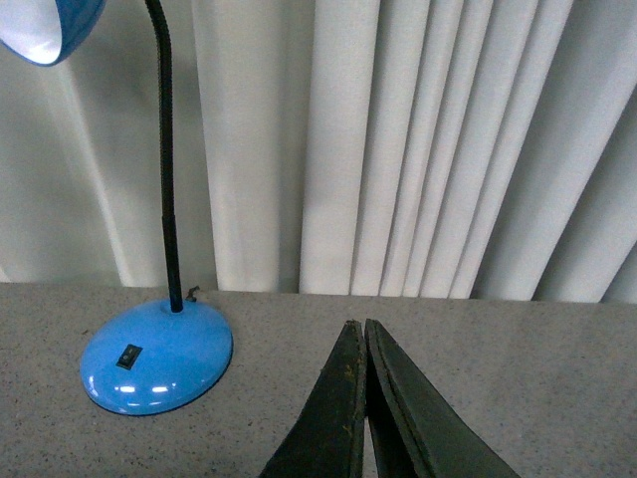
| the point at (191,427) depth from viewpoint | 34.5 cm |
| the point at (345,55) observed depth | 34.2 cm |
| the point at (150,200) vs the point at (408,137) nearer | the point at (408,137) |
| the point at (68,161) z distance from camera | 45.5 cm |
| depth reading for the point at (618,336) | 45.5 cm |
| the point at (326,300) distance from lens | 50.2 cm |
